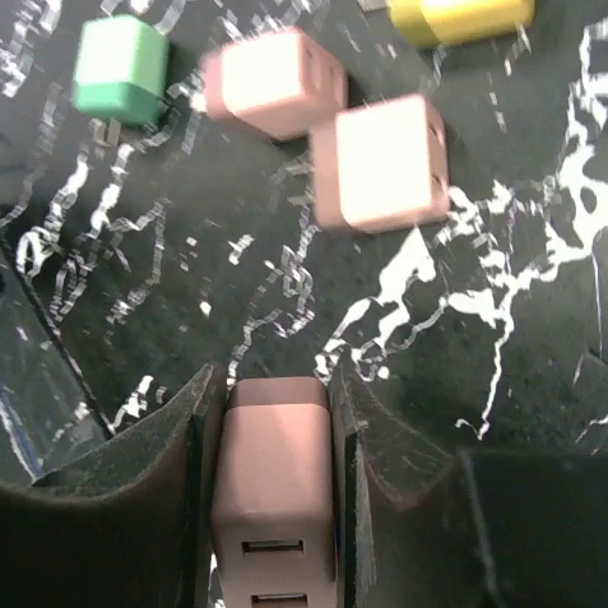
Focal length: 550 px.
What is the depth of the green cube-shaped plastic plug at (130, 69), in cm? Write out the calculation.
True size ≈ 4.8 cm
Endpoints: (76, 61), (164, 75)
Size in the image = √((164 − 76)² + (75 − 61)²) = 89 px
Distance = focal length × true size ÷ size in the image = 550 × 4.8 ÷ 89 = 29.7 cm
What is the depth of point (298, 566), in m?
0.115
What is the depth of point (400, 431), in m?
0.096
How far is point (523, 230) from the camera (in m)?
0.191
